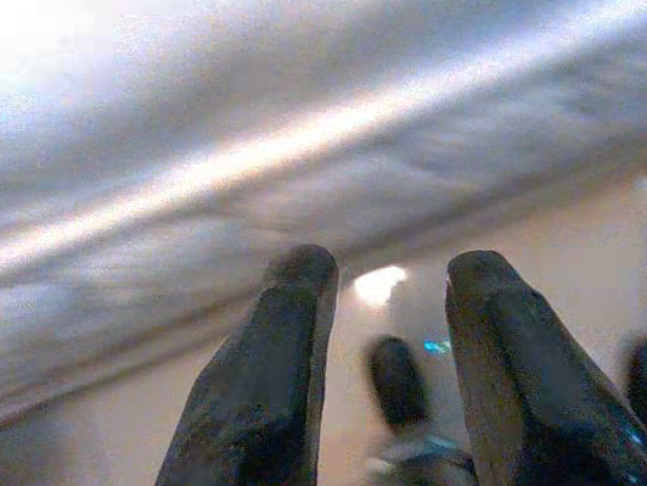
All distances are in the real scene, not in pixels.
1. Please compute the straight-line distance between point (x=406, y=268) and point (x=231, y=338). Round it.
58cm
2. Identify the one closer to the camera: point (x=231, y=338) or point (x=322, y=130).
Point (x=231, y=338).
3. I want the one farther from the camera, point (x=275, y=309) or point (x=406, y=268).
The more distant is point (x=406, y=268).
4. Work out how far point (x=318, y=130) is from the camera's viewpoint. Round it.
15cm from the camera.
